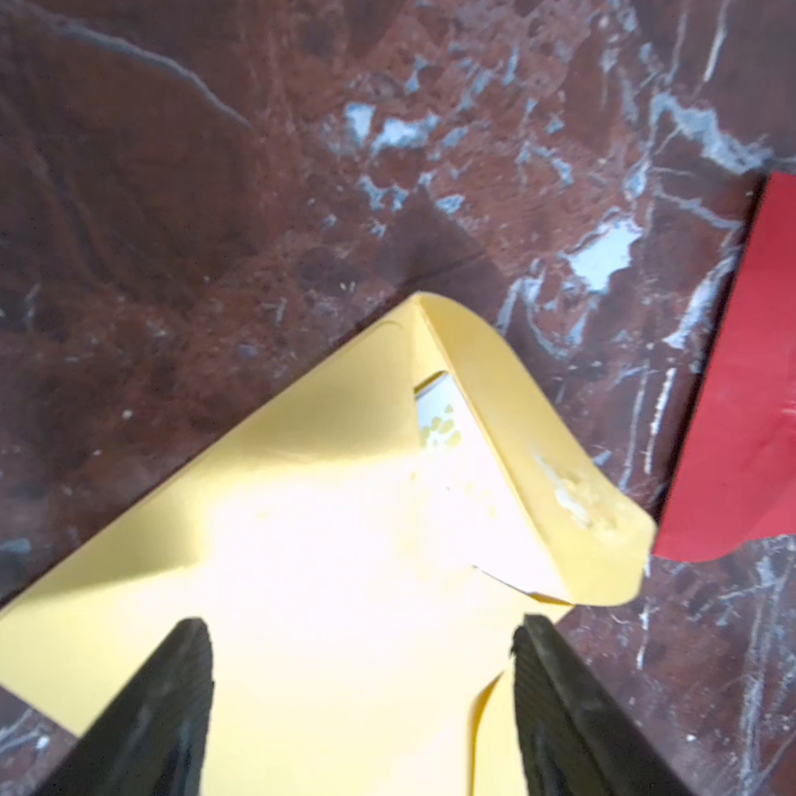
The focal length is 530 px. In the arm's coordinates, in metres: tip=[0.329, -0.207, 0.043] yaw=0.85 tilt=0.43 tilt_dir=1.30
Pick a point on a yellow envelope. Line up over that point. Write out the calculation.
Yellow envelope: at (404, 510)
Spot straight below the gripper: (317, 552)
Error right in the image ≈ 0.022 m
Error up in the image ≈ 0.006 m
Image right, in the arm's axes = (cos(yaw), sin(yaw)) = (cos(0.85), sin(0.85)) = (0.660, 0.751)
Image up, in the arm's axes = (-sin(yaw), cos(yaw)) = (-0.751, 0.660)
Move = error right × image right + error up × image up = 0.022 × (0.660, 0.751) + 0.006 × (-0.751, 0.660) = (0.010, 0.020) m
New position = tip + move = (0.329, -0.207) + (0.010, 0.020) = (0.339, -0.187) m
Distance to move = √(0.010² + 0.020²) = 0.022 m
Lined up before the move (within 0.02 m)? 0.022 ≥ 0.02, so no
